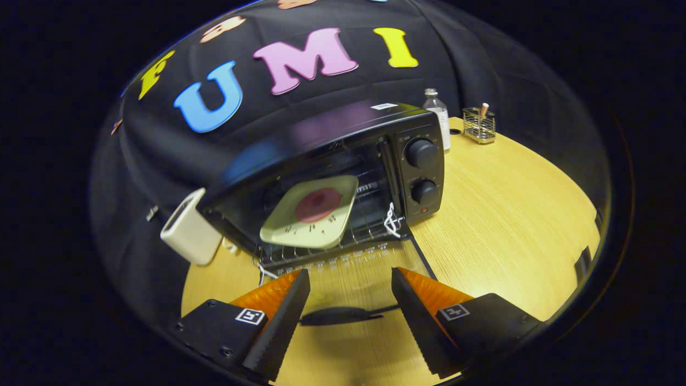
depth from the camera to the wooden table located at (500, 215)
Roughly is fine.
0.21 metres
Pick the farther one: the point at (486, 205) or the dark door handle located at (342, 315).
The point at (486, 205)
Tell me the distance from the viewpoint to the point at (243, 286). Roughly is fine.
0.27 metres
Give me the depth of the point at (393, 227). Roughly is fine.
0.23 metres
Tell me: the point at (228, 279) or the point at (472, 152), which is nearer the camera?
The point at (228, 279)
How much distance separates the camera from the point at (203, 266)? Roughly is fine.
0.35 metres
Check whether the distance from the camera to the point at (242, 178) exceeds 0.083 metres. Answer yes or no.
Yes
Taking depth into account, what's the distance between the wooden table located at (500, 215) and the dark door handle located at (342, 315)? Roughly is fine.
0.31 metres
